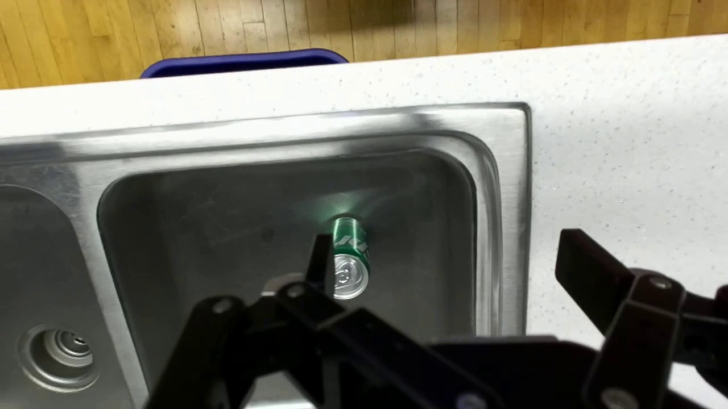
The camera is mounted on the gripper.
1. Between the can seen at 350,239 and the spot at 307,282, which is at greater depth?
I think the can seen at 350,239.
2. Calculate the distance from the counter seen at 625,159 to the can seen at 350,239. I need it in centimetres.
I get 28.7 centimeters.
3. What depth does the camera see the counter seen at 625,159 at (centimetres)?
Close to 39.3 centimeters.
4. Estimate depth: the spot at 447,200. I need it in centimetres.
Around 47.3 centimeters.
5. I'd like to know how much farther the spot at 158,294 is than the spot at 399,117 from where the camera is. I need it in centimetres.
Around 11.2 centimeters deeper.
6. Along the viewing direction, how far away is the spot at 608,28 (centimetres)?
The spot at 608,28 sits about 116.5 centimeters away.
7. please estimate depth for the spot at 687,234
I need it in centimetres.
42.3 centimeters or so.
